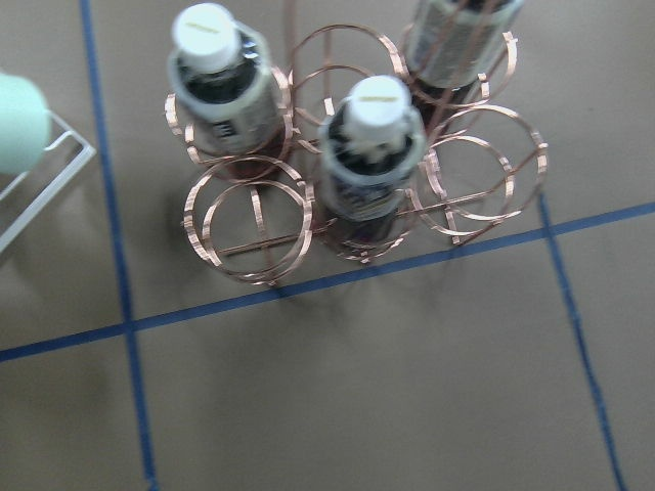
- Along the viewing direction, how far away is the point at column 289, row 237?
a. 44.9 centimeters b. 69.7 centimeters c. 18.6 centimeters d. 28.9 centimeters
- a.
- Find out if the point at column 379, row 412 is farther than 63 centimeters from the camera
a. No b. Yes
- a.
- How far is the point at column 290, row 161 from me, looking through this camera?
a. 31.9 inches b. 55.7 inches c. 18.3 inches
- c.
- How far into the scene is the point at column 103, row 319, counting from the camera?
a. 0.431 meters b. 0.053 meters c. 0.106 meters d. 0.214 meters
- a.
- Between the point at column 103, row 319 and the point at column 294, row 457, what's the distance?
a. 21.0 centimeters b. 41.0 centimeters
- a.
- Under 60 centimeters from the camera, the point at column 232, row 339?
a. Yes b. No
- a.
